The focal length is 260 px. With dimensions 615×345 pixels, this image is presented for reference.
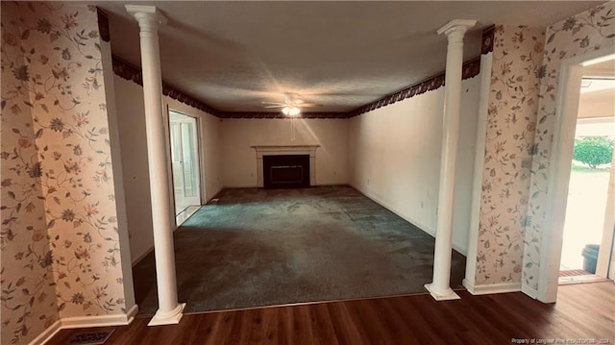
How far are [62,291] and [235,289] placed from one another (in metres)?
1.19

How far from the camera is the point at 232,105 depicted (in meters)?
5.64

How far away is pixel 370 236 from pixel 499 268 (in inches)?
59.6

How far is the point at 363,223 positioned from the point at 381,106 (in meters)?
2.40

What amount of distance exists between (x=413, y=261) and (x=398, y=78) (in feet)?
7.59

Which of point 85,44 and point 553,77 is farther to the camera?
point 553,77

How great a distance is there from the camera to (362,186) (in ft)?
20.9

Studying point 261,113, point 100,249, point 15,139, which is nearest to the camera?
point 15,139

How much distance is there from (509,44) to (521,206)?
1297 millimetres

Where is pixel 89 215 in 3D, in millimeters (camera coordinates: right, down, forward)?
(-1488, 296, 1778)

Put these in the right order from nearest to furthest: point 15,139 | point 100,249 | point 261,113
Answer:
point 15,139 < point 100,249 < point 261,113

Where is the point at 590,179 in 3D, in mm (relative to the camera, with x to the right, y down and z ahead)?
(4424, 105, 4066)

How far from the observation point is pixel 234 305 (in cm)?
207

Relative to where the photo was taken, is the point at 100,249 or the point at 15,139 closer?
the point at 15,139

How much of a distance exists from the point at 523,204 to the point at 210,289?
2.76 m

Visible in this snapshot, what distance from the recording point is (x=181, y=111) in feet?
13.9

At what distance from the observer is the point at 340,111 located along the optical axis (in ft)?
22.9

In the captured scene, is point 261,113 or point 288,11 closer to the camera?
point 288,11

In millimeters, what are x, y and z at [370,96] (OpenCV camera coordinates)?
(1149, -1386, 4750)

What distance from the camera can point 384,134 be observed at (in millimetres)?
5066

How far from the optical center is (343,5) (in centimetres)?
160

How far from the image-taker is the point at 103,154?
68.6 inches

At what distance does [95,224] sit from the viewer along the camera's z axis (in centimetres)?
179
